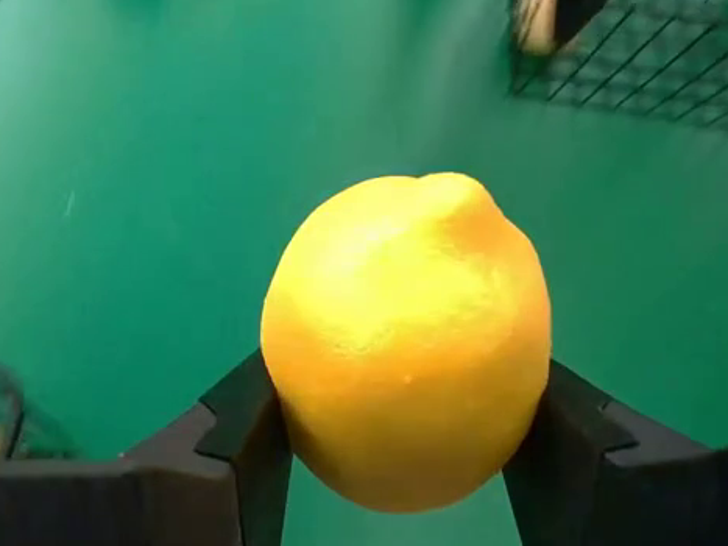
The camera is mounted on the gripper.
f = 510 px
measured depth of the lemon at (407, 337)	71 millimetres.
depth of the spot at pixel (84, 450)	308 millimetres.
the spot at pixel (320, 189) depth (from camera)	395 millimetres.
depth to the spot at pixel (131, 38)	427 millimetres.
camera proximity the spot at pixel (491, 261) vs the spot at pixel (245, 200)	The spot at pixel (491, 261).
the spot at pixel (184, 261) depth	360 millimetres.
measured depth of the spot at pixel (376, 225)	78 millimetres.
